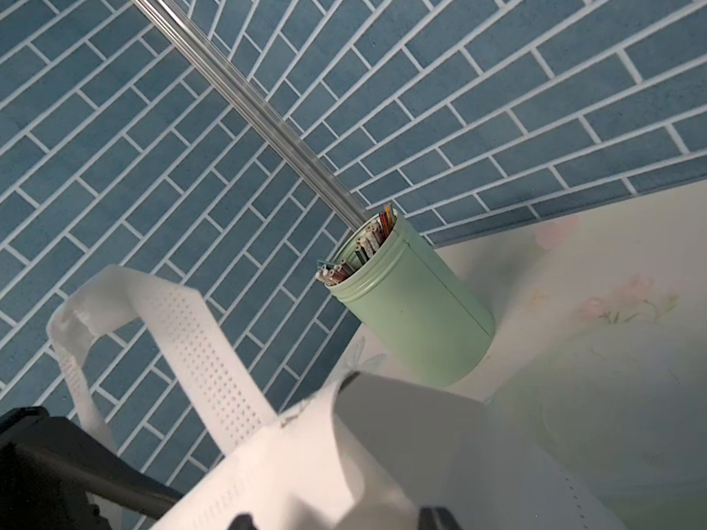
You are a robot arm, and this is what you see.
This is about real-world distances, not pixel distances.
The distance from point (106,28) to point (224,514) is 79 cm.
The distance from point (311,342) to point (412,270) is 39 cm.
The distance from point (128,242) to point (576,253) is 60 cm.
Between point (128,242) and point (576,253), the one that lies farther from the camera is point (128,242).
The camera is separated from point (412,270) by 46 cm.
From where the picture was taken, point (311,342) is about 81 cm away.
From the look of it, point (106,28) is 70 cm from the camera.
